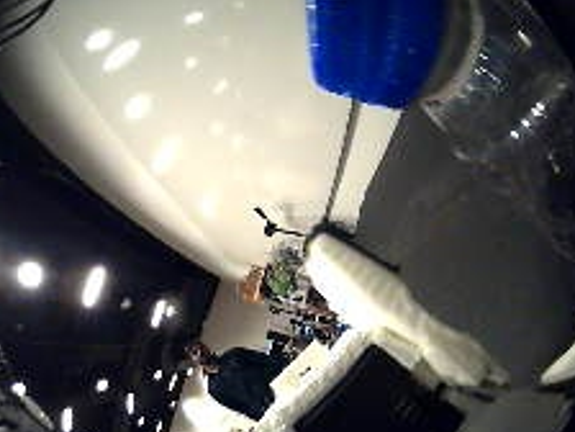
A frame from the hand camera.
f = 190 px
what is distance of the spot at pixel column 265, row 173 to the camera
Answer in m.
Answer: Its depth is about 1.027m.
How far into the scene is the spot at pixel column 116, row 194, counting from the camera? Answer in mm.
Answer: Around 1962mm.
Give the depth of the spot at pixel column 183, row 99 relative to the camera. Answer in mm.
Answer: Roughly 697mm from the viewpoint.
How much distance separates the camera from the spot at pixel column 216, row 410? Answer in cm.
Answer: 401.5cm or so.
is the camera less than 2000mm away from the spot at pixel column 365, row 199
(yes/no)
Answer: Yes
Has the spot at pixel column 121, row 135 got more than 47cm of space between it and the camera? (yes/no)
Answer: Yes
